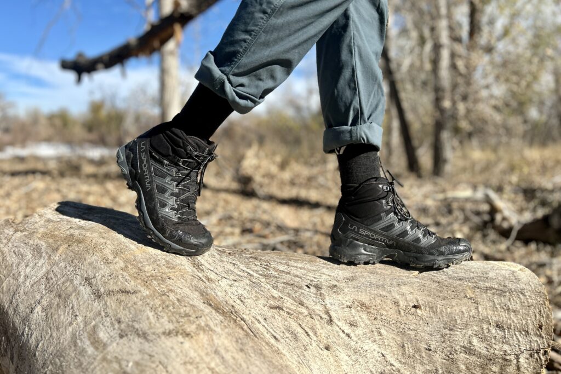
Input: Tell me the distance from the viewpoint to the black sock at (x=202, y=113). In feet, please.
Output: Maybe 4.2 feet.
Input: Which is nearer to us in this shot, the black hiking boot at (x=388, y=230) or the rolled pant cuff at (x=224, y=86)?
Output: The closer one is the rolled pant cuff.
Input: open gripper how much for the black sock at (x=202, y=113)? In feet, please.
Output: About 0.3 feet across.
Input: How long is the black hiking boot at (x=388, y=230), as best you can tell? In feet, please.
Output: Roughly 1.0 feet at its longest.
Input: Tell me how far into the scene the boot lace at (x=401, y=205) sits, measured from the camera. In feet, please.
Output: 4.8 feet, roughly.
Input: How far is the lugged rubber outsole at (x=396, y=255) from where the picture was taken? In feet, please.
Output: 4.7 feet, roughly.
